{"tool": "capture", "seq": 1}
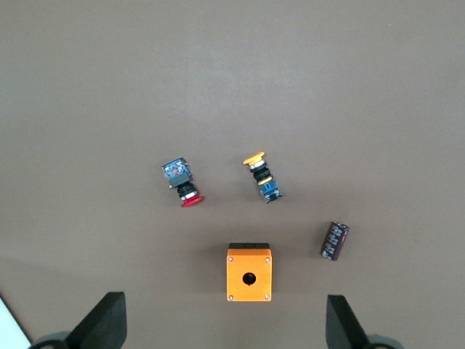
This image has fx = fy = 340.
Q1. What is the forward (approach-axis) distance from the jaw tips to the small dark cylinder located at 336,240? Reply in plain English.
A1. About 40.9 cm along the axis.

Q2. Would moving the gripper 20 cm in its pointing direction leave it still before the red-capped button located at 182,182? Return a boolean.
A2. true

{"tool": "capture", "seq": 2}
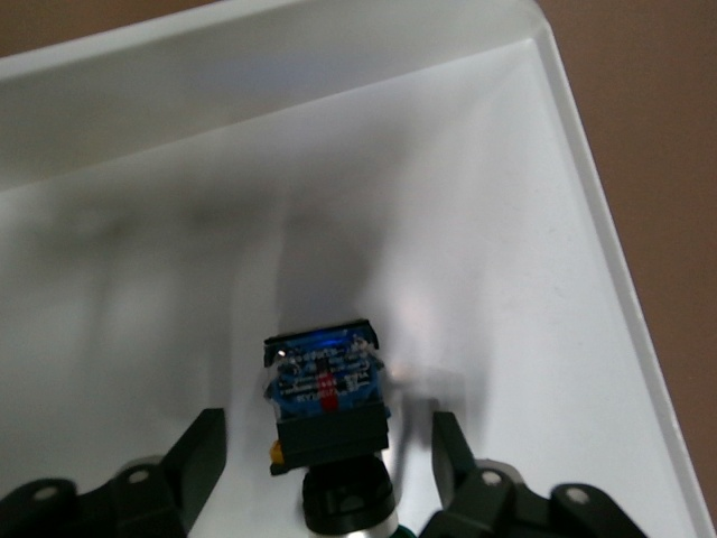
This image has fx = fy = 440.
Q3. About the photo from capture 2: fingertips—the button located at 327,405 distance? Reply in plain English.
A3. Roughly 3.8 cm.

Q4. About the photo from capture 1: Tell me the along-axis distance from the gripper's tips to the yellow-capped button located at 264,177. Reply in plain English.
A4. Estimated 39.7 cm.

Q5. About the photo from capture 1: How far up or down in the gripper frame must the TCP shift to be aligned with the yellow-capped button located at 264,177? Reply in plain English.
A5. Approximately 1.5 cm up.

